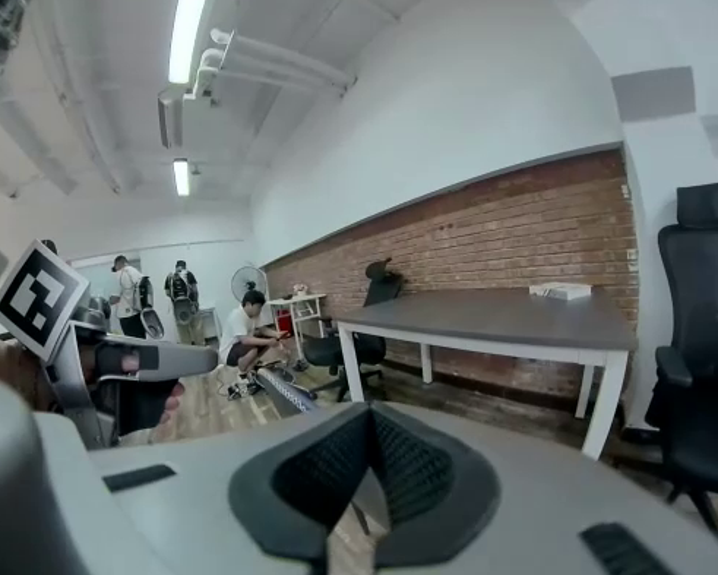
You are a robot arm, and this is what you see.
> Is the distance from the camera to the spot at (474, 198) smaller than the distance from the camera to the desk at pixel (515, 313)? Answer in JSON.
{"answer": false}
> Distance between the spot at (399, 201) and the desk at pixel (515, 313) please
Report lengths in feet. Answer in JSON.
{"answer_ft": 3.7}
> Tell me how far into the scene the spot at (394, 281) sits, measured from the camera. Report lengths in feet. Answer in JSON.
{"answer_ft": 5.3}
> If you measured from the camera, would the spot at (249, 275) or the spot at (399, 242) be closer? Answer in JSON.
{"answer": "spot at (399, 242)"}
